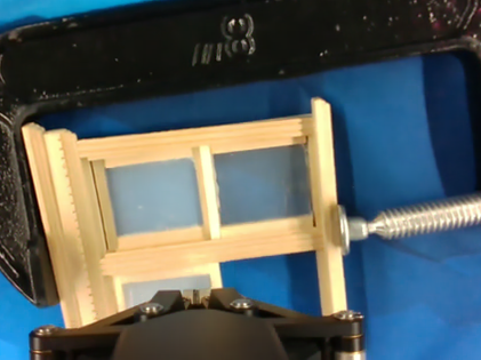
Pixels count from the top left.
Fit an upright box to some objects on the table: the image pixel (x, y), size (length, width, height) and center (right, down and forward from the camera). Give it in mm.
miniature wooden window frame: [91, 265]; [151, 111, 25]; [-25, 20, 267] mm

